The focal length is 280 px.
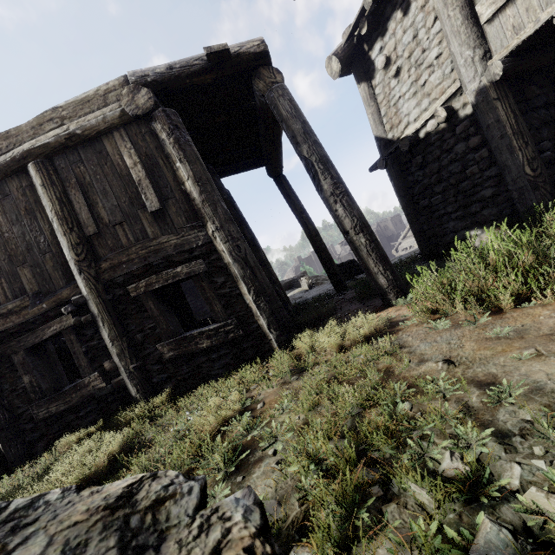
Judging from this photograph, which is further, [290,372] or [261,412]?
[290,372]

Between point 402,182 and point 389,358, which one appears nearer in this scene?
point 389,358

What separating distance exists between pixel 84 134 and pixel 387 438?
6193 millimetres

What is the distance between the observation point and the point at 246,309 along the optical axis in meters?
4.69

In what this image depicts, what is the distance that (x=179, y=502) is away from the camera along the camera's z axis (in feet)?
2.64

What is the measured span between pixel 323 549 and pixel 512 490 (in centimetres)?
84

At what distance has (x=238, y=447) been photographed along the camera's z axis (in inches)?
89.1

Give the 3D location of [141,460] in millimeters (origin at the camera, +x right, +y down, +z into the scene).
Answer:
(-1429, 1931, 2922)

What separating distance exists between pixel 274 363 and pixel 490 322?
2.60 m

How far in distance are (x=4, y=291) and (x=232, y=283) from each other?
4.08m

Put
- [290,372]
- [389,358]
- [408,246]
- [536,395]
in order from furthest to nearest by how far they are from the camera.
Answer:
[408,246] > [290,372] > [389,358] > [536,395]

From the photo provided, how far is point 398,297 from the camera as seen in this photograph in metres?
4.50

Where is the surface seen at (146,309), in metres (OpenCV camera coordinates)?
(-2.24, 0.54, 4.75)

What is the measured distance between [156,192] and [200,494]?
488 centimetres

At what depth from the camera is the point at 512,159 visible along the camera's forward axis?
15.9 feet

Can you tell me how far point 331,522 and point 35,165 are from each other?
6.48 m

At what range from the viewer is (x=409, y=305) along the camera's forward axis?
4223 mm

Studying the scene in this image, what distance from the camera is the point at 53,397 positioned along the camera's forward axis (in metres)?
4.71

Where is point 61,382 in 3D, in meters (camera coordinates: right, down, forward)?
(-4.00, 1.95, 5.13)

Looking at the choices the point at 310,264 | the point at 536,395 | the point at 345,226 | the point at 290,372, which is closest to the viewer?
the point at 536,395

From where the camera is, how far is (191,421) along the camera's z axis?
3252 millimetres

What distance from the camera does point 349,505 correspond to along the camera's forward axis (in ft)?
4.57

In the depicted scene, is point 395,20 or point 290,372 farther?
point 395,20
